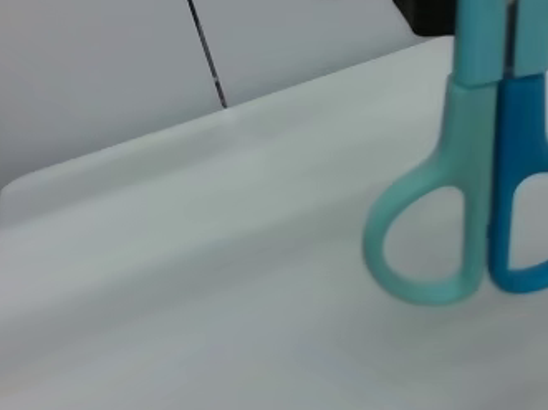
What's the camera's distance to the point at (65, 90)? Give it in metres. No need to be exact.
0.85 m
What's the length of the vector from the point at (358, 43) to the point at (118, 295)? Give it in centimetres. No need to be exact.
40 cm
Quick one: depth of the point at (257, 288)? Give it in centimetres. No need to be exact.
52 cm
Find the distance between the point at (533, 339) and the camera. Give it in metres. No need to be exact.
0.40 m
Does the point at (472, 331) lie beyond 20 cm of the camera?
yes
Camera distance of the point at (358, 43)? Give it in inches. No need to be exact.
34 in
